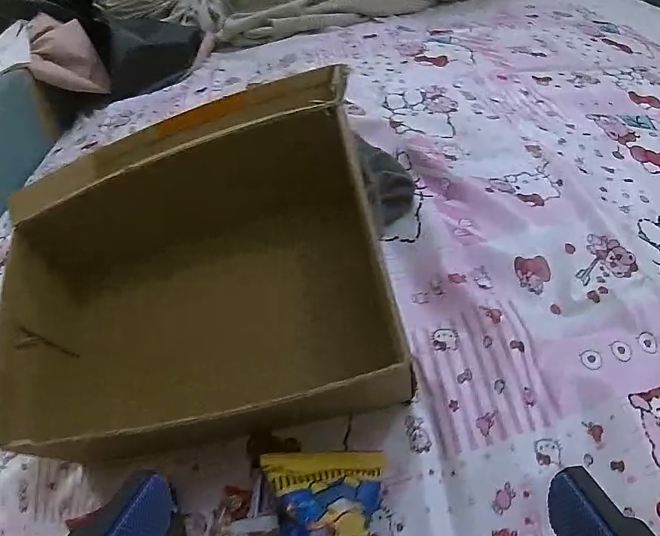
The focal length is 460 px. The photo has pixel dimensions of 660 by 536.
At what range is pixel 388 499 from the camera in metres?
0.247

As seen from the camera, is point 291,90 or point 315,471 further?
point 291,90

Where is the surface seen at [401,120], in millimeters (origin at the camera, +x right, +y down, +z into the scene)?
(81, -176, 517)

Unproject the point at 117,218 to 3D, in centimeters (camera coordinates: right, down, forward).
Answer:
(-17.1, -4.5, 34.3)

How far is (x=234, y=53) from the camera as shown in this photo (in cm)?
93.3

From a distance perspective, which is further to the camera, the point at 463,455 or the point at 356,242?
the point at 356,242

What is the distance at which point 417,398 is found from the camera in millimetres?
291

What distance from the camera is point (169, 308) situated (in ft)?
1.196

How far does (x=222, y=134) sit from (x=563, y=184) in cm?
29.2

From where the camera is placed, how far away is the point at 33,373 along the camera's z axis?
29.9 centimetres

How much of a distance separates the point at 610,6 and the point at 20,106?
1223 mm

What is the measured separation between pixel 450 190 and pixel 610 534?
36.0cm

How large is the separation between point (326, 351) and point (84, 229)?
22.4 centimetres

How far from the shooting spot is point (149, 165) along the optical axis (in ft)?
1.003

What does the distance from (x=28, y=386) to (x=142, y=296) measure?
12.7cm

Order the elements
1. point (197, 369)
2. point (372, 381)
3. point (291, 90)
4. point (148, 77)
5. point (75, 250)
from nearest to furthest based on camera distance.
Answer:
point (372, 381) < point (197, 369) < point (75, 250) < point (291, 90) < point (148, 77)

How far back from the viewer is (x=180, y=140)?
472 mm

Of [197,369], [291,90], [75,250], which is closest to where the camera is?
[197,369]

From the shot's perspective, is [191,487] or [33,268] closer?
[191,487]

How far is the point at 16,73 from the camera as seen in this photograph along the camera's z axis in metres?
0.722

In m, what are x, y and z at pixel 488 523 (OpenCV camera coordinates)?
(0.088, 0.140, 0.215)

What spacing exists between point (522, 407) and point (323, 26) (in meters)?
0.872

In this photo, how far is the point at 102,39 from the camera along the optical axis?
91.2 cm
